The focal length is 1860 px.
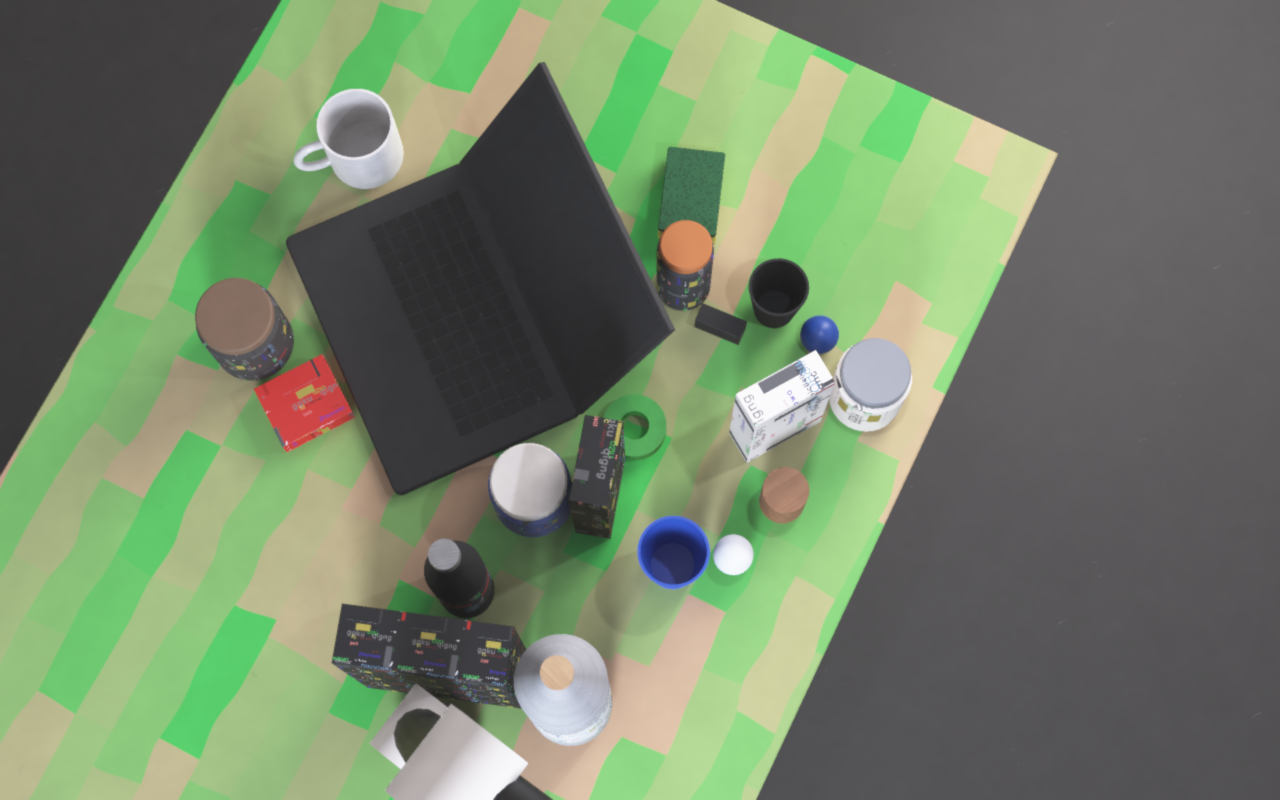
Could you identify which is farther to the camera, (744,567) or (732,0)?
(732,0)

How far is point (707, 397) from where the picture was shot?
204.8cm

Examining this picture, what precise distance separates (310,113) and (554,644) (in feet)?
2.47

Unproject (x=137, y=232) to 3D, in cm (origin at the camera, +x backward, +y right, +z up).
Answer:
(-290.6, -78.6, 26.2)

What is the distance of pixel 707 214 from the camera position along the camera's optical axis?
2066 mm

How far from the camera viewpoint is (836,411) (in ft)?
6.63

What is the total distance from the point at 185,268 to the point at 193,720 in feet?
1.65

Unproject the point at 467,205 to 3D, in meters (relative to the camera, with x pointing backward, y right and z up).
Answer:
(-2.093, -0.194, 0.219)

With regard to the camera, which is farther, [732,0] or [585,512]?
[732,0]

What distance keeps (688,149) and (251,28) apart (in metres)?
1.18

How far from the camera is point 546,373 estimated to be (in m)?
2.04

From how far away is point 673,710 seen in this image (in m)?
1.96

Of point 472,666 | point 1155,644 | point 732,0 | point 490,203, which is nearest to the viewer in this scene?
point 472,666

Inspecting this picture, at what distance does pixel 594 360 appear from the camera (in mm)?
1987

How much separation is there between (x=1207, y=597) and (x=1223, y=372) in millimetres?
349

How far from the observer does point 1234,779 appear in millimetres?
2690

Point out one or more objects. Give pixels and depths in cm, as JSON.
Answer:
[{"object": "cup", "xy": [777, 291], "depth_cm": 207.4}, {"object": "jar", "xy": [684, 265], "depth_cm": 193.8}]

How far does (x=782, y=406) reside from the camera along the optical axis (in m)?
1.87
